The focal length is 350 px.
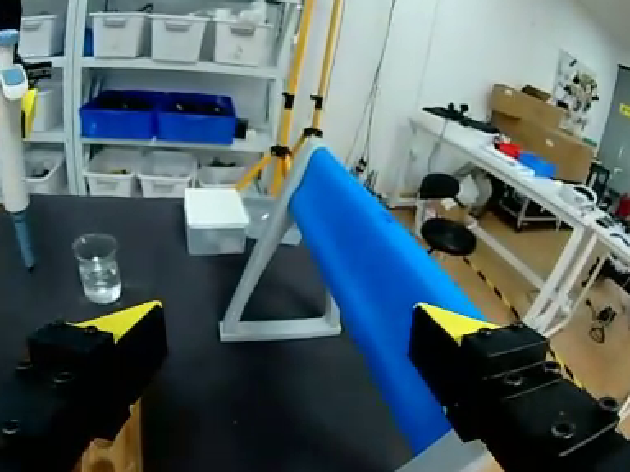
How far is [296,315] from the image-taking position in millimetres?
502

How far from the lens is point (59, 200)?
0.598 meters

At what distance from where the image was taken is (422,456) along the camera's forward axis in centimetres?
13.0

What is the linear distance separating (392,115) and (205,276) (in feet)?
8.096

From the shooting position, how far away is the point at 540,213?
285.1cm

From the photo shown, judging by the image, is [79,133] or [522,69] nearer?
[79,133]

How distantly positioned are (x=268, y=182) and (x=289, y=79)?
2.226 feet

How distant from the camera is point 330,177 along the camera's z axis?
0.929 ft

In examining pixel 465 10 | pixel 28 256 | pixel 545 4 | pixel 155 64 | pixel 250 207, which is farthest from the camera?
pixel 545 4

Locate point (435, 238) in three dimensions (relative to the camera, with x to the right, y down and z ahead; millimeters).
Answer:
(619, 25, 1710)

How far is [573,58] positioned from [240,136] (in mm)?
4061

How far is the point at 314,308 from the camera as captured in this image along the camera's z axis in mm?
521

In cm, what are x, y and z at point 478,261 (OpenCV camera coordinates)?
(116.9, 21.3, 229.5)

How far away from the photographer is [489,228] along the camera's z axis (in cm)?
276.8

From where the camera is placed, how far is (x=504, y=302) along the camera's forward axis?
1.912 m

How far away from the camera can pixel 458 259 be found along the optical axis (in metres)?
2.284

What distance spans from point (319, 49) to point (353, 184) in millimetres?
2213

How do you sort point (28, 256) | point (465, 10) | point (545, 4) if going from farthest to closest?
point (545, 4) > point (465, 10) > point (28, 256)

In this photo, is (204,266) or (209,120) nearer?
(204,266)

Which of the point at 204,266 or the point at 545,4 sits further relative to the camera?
the point at 545,4

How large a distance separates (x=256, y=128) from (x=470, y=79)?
2.018m

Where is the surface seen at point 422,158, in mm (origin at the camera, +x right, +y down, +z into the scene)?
(943, -655, 2863)

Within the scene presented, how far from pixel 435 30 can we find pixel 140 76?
2.291 m
